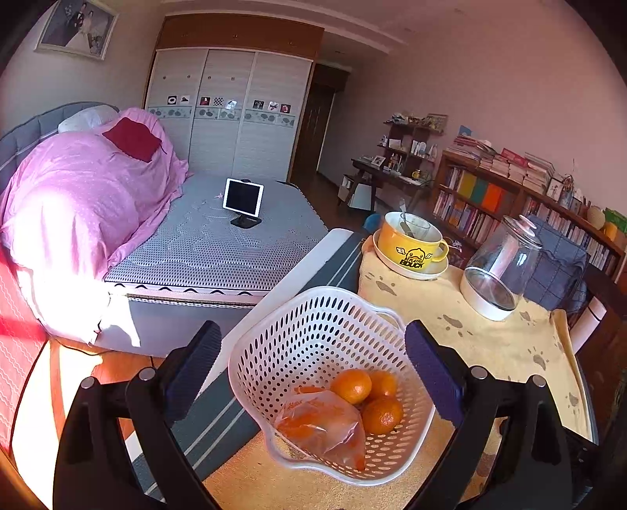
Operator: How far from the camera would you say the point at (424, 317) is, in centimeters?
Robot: Somewhere near 35.4 centimeters.
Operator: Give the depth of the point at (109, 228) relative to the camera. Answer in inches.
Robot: It's 27.1 inches away.
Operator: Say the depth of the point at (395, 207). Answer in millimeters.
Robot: It's 2679 millimeters away.
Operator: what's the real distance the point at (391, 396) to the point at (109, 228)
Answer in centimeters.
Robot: About 102.0 centimeters, straight-line.
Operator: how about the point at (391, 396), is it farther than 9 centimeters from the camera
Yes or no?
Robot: Yes
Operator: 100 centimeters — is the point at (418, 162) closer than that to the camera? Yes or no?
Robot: No
